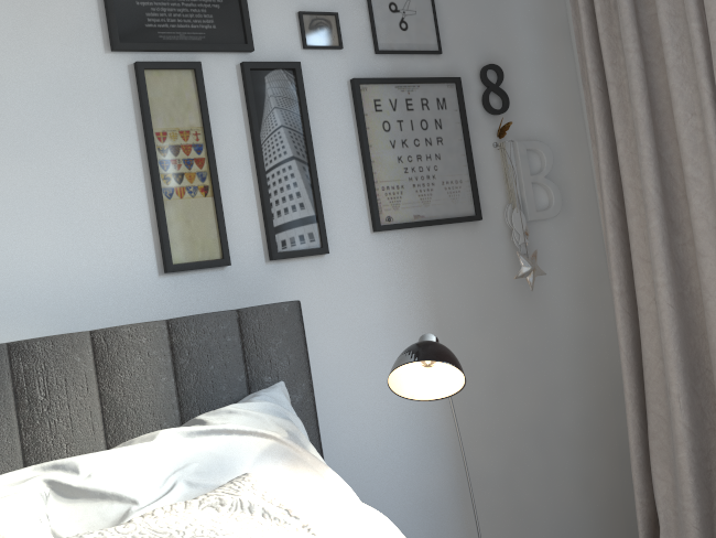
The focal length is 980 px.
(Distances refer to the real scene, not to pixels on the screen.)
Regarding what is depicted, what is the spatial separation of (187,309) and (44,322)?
33 cm

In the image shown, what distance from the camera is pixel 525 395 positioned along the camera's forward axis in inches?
111

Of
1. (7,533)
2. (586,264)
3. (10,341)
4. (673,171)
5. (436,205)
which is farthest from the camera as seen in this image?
(586,264)

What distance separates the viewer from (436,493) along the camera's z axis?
2628 mm

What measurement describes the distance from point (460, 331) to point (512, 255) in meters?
0.30

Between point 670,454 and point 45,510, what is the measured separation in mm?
1564

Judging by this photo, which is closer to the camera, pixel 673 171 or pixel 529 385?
pixel 673 171

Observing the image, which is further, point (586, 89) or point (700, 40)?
point (586, 89)

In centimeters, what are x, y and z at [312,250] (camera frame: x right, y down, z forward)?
(-12, -5, 249)

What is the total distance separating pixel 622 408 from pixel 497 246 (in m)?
0.68

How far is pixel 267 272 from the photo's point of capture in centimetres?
244

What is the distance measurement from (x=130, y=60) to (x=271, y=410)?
2.95ft

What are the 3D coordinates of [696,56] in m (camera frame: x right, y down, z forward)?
(0.82, -0.52, 2.38)

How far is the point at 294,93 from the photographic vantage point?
8.28ft

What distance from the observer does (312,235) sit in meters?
2.50

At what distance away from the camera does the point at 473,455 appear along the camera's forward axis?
2703 millimetres

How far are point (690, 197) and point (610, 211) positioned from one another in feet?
0.81

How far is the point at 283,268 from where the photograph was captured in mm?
2462

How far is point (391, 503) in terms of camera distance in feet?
8.37

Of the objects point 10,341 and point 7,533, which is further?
point 10,341

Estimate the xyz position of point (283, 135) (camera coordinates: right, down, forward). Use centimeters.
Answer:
(-19, -34, 249)

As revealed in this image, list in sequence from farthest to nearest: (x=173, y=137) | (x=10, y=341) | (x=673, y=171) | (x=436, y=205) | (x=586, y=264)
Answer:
1. (x=586, y=264)
2. (x=436, y=205)
3. (x=673, y=171)
4. (x=173, y=137)
5. (x=10, y=341)

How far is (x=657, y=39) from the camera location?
8.40ft
